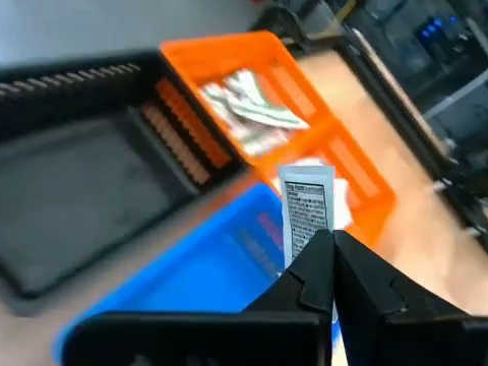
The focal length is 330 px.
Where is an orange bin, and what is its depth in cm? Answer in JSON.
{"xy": [203, 59], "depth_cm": 28.8}
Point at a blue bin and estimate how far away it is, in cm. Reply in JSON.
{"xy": [212, 273], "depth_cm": 24.1}
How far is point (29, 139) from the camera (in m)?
0.200
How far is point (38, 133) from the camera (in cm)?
20.4
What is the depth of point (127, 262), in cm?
20.7
